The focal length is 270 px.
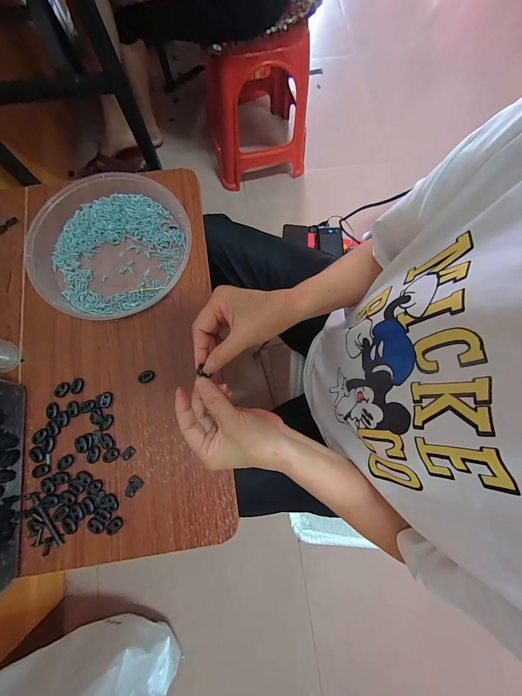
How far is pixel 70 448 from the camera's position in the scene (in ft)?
1.195

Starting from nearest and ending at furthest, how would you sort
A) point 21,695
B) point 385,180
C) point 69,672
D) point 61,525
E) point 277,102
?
point 61,525, point 21,695, point 69,672, point 277,102, point 385,180

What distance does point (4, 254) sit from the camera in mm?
425

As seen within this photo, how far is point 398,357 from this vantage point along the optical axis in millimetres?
244

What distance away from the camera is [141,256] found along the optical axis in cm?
42.7

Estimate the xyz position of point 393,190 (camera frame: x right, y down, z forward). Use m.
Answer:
(0.597, -0.714, 1.217)

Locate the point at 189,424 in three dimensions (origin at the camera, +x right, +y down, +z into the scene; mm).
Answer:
(-74, 79, 277)

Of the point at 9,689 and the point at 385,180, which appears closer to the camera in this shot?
the point at 9,689

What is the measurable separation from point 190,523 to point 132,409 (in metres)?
0.171

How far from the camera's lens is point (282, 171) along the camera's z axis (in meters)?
1.078

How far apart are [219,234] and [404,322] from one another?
35.9 cm

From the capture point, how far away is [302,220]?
1234 millimetres

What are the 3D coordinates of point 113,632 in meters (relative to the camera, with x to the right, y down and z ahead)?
(-0.354, 0.685, 0.647)

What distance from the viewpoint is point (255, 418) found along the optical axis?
0.282 metres

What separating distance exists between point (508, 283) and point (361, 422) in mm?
178

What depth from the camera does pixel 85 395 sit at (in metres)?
0.381

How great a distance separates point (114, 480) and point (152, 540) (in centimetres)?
9.1

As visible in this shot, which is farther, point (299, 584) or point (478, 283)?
point (299, 584)

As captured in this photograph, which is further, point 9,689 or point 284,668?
point 284,668

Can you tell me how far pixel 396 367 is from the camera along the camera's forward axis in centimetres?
24.6

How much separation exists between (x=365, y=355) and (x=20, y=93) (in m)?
0.840

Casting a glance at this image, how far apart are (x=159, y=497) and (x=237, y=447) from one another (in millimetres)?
179

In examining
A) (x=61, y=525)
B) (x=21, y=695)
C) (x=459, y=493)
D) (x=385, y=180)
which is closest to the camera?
(x=459, y=493)
